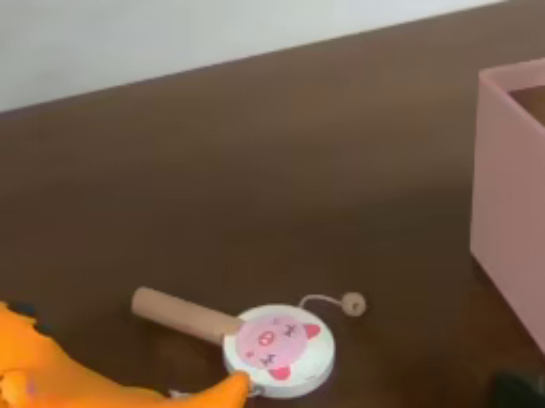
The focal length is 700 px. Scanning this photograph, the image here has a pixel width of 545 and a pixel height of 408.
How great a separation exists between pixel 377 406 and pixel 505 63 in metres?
0.346

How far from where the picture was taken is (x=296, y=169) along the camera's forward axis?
46.7 cm

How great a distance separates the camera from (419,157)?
46.5cm

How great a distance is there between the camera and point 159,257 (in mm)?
401

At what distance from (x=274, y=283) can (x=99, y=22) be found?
0.317 metres

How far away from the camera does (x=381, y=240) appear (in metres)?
0.398

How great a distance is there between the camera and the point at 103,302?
1.224ft

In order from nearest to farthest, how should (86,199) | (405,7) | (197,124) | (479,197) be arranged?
(479,197) → (86,199) → (197,124) → (405,7)

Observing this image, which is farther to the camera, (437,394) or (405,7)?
(405,7)

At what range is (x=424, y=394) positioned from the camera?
0.311m

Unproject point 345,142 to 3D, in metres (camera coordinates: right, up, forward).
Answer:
(0.048, 0.043, 0.489)

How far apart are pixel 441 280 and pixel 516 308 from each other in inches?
1.49

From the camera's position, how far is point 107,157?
506 mm

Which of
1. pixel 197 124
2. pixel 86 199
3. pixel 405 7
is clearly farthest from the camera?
pixel 405 7

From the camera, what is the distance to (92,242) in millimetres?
418

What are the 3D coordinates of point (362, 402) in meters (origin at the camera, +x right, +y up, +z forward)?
(0.036, -0.084, 0.309)

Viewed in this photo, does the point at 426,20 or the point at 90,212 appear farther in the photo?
the point at 426,20

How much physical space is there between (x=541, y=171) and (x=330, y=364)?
0.389 feet

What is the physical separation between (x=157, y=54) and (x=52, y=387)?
408 mm

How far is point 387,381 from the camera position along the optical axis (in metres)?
0.318

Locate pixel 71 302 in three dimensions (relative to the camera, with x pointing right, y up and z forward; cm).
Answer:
(-11.1, -5.5, 37.5)

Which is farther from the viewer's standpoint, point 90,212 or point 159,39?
point 159,39

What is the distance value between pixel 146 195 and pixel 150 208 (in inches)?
0.61
